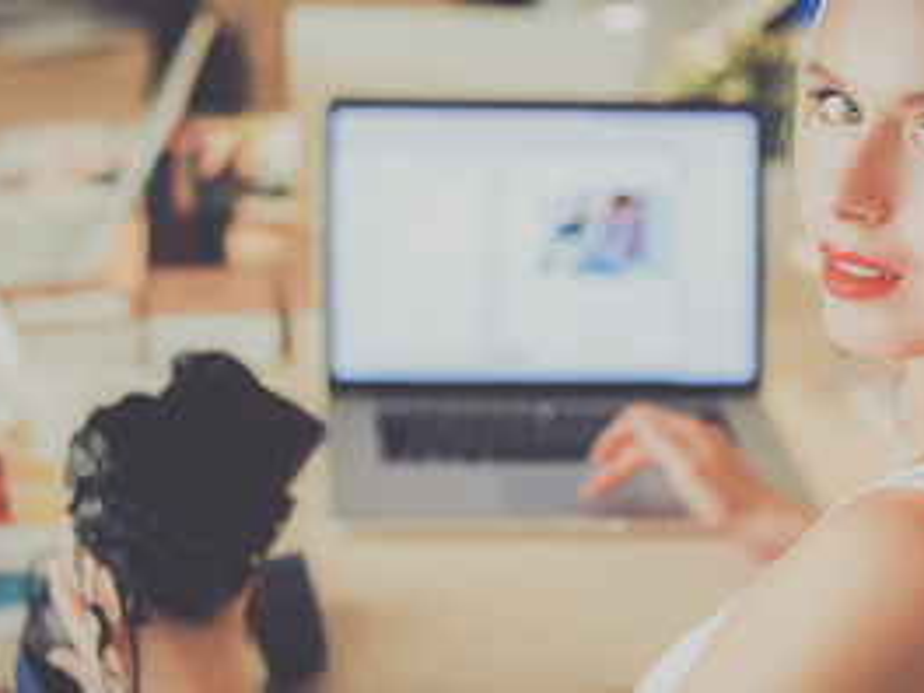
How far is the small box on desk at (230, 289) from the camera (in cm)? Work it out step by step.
Endpoints: (141, 297), (297, 296)
True size ≈ 17.8 cm
Size in pixels = sqrt((297 - 141)^2 + (297 - 296)^2) = 156 px
Focal length ≈ 1120 px
Distance = focal length * true size / size in pixels = 1120 * 17.8 / 156 = 127.8 cm
